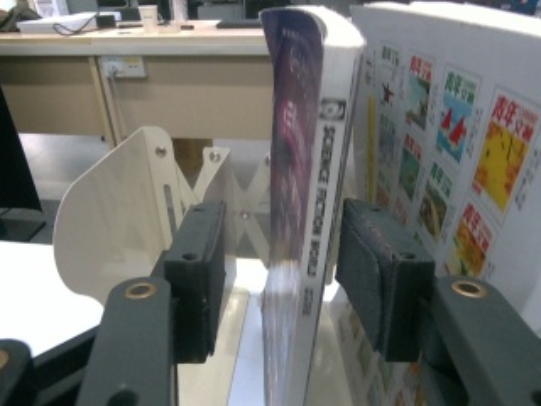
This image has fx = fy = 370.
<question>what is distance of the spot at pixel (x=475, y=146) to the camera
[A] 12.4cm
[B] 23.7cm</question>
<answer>[A]</answer>
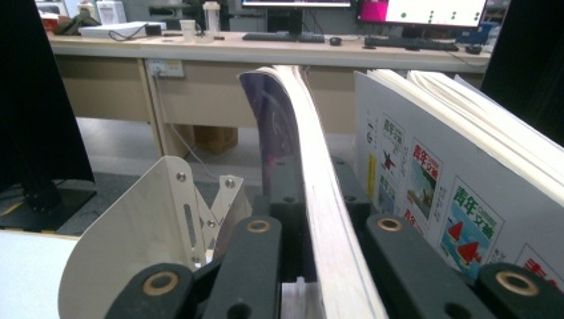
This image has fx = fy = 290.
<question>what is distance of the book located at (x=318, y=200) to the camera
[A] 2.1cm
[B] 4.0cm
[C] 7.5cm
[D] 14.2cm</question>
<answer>[C]</answer>
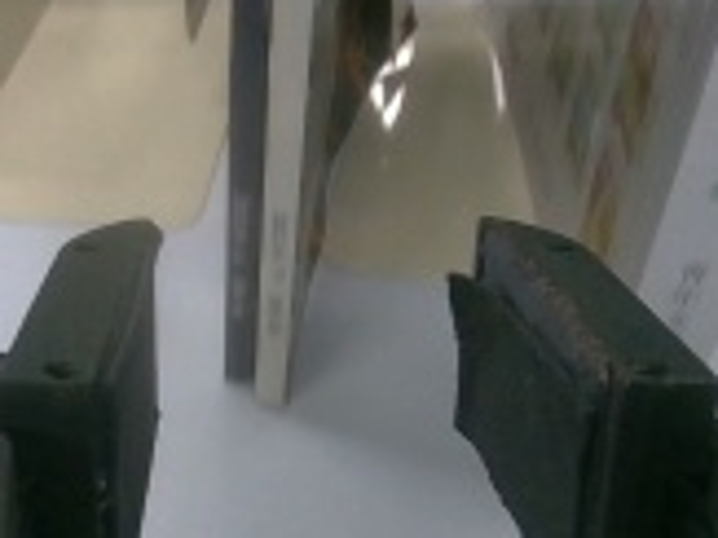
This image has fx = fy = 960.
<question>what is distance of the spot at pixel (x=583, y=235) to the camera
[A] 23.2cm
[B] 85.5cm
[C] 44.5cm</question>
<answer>[A]</answer>
